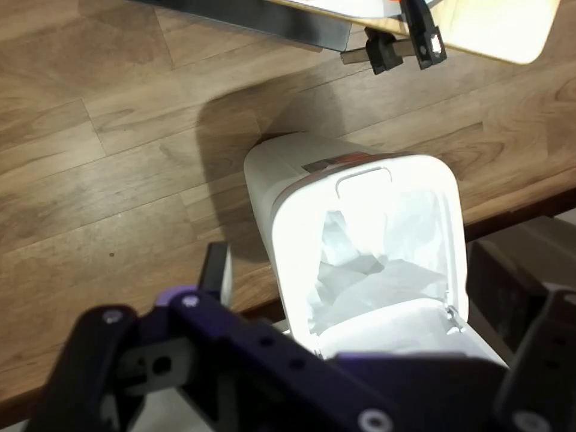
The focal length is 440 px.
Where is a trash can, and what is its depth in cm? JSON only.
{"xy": [372, 237], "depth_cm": 97.0}
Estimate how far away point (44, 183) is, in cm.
113.7
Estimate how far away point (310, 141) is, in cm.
107.3
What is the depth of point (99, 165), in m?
1.151
